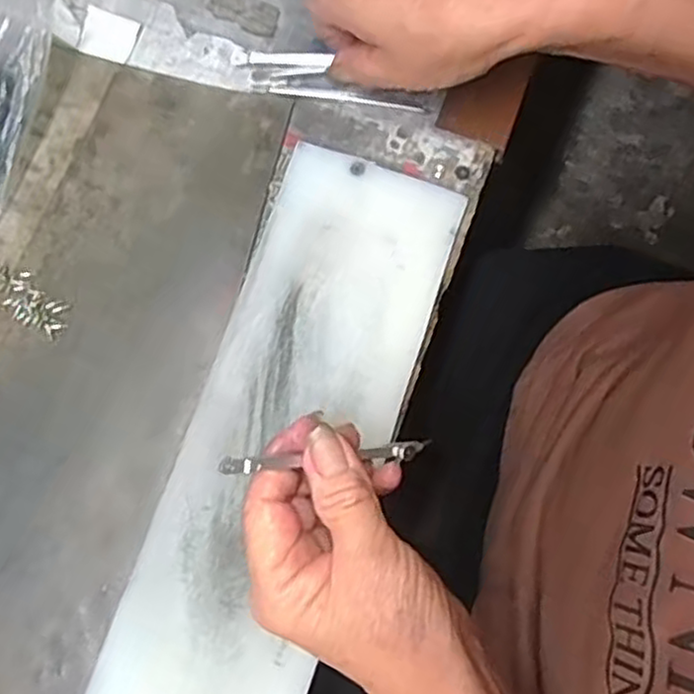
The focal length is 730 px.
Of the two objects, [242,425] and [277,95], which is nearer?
[242,425]

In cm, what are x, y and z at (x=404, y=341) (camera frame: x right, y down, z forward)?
(2.9, -0.3, 35.9)

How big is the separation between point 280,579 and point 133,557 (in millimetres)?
119

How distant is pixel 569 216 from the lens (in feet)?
3.428

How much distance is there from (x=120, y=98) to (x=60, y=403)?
166 millimetres

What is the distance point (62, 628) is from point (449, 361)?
25.9 cm

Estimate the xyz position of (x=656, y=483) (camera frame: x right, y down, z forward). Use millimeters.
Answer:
(111, 49, 261)

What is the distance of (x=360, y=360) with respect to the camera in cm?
35.4

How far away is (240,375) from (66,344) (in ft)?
0.302

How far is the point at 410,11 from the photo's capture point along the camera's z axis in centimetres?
32.0

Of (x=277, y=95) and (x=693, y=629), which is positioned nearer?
(x=693, y=629)

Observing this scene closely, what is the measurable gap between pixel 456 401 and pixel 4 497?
25.7cm

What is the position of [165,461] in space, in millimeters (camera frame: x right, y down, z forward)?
(-89, 56, 358)

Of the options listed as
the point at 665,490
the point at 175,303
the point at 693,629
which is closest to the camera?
the point at 693,629

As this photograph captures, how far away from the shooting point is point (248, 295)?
360 millimetres

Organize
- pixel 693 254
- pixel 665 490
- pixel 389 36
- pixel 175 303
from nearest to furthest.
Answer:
pixel 665 490
pixel 389 36
pixel 175 303
pixel 693 254

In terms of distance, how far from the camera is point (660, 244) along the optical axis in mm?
1036

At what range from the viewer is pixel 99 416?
36.2 cm

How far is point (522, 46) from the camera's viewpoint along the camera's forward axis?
1.050ft

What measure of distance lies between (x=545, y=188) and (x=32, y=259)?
2.719ft

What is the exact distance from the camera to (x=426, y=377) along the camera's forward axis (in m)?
0.455

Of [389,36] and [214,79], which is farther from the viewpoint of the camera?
[214,79]

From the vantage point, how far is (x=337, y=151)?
379 millimetres
